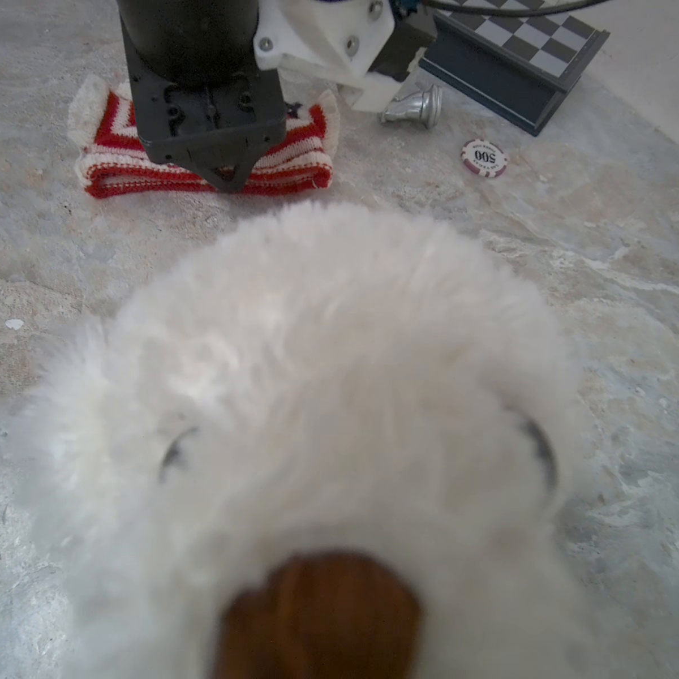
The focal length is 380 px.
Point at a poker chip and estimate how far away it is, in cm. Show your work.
Position in the image: (484, 159)
Endpoints: (463, 147), (504, 169)
Size in the image = √((504 - 463)² + (169 - 147)²) = 47 px
True size ≈ 3.9 cm
Depth = focal length × true size / size in the image = 380 × 3.9 / 47 = 31.5 cm
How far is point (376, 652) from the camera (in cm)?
5.4
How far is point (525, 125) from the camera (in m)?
0.35
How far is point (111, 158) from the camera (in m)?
0.25
